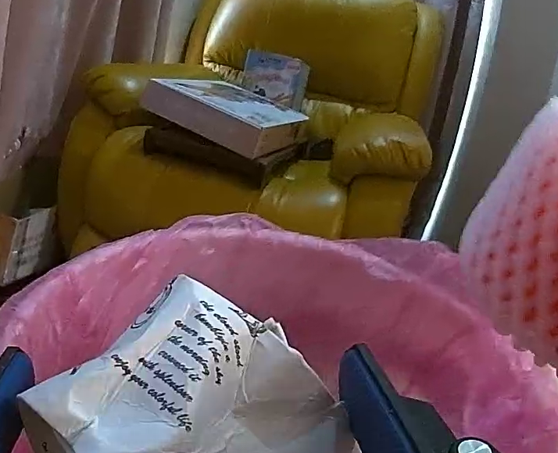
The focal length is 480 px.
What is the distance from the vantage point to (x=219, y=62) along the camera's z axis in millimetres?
1592

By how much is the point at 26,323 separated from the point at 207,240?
11.8 centimetres

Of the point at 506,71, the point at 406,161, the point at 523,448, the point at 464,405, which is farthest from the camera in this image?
the point at 506,71

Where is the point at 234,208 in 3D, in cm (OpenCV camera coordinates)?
(-9.3, -3.8, 100.2)

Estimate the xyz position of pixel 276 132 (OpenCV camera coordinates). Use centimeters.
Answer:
(-0.3, -21.1, 107.4)

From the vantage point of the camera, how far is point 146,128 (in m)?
1.086

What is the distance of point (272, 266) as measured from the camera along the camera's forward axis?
0.282 metres

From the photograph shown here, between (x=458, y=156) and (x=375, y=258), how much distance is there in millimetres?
1517

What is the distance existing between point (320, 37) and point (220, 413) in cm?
154.1

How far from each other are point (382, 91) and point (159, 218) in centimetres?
86.0

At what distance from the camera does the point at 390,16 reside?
1.461 meters

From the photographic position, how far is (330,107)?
4.784 ft

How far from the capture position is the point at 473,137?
1.581 metres

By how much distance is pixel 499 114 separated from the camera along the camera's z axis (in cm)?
152.0

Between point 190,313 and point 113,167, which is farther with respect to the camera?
point 113,167

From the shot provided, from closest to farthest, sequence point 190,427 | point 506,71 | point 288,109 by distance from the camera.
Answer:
point 190,427
point 288,109
point 506,71

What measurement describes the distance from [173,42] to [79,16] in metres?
0.465

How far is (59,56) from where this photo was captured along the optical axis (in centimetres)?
115.5

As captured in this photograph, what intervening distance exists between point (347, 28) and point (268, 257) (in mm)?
1371

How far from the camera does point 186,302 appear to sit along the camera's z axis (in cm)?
10.5

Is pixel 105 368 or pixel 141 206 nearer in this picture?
pixel 105 368

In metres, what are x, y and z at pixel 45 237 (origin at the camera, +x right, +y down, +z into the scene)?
(-0.606, 0.027, 1.159)
